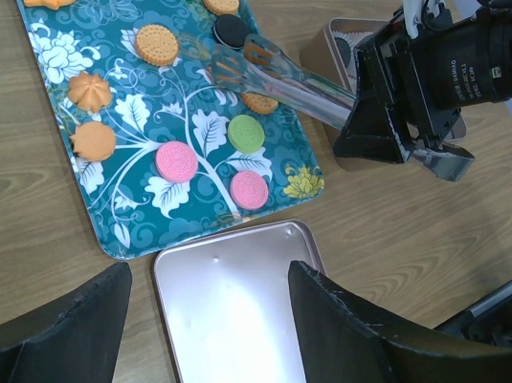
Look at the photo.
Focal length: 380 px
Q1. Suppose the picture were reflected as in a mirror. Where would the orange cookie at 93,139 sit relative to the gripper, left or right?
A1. right

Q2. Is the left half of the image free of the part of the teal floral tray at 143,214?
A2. no

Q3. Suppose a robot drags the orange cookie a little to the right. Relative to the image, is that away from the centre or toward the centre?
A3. toward the centre

